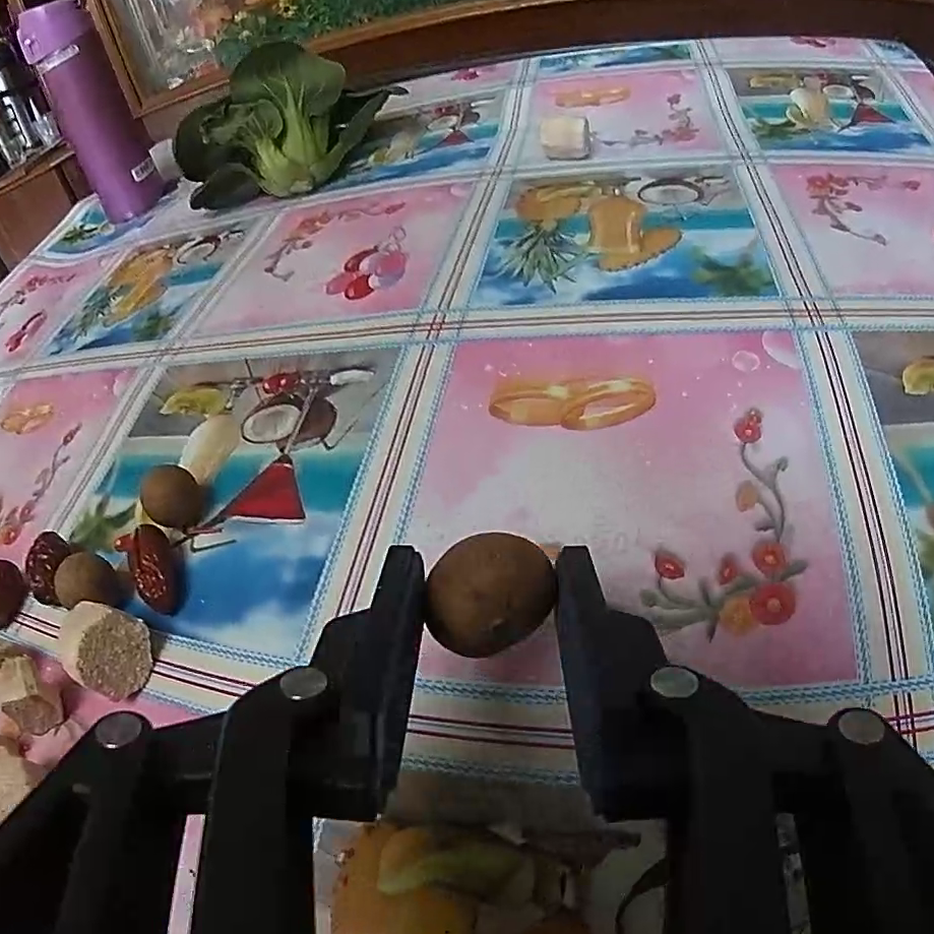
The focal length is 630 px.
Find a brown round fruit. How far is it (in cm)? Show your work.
Location: (492, 587)
Edges: (490, 533), (490, 655)
Span in pixels = 655 - 533 = 122 px
Physical span ~ 2.3 cm
Depth = focal length * physical span / span in pixels = 630 * 2.3 / 122 = 11.9 cm
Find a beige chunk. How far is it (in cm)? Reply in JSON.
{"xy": [102, 643], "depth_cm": 14.3}
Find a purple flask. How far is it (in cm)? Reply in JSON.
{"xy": [57, 33], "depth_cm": 35.6}
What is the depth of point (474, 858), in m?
0.109
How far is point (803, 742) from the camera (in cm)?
6.7
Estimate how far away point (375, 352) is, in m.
0.243
